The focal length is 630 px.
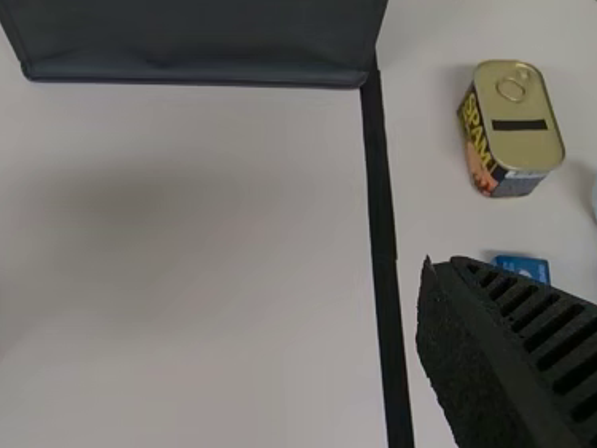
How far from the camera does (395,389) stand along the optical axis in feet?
1.43

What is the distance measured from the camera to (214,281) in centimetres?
45.5

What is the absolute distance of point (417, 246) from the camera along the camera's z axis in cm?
48.4

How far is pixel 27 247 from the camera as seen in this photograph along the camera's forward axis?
1.484ft

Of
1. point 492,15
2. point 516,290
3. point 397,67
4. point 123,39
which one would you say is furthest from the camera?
point 492,15

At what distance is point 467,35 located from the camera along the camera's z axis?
0.58m

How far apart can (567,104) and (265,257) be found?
11.78 inches

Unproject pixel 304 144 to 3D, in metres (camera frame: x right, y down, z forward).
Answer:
(0.004, -0.065, 0.514)

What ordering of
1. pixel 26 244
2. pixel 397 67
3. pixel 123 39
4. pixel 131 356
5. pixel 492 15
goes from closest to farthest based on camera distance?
pixel 131 356
pixel 26 244
pixel 123 39
pixel 397 67
pixel 492 15

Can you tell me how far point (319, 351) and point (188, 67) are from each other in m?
0.26

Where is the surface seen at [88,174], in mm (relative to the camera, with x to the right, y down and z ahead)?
(-166, -39, 483)

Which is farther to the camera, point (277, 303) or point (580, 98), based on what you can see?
point (580, 98)

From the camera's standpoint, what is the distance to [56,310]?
0.43 m

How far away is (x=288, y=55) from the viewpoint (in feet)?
1.68

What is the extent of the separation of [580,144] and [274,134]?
10.04 inches

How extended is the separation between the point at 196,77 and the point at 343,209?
6.57 inches

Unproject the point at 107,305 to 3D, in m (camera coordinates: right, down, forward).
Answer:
(-0.137, 0.058, 0.440)

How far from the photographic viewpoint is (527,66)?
51.8 cm

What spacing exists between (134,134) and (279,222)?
140 mm

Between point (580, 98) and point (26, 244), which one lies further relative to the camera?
point (580, 98)

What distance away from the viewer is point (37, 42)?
1.598 ft

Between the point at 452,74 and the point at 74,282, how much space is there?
0.36 metres

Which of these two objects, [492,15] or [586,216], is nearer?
[586,216]
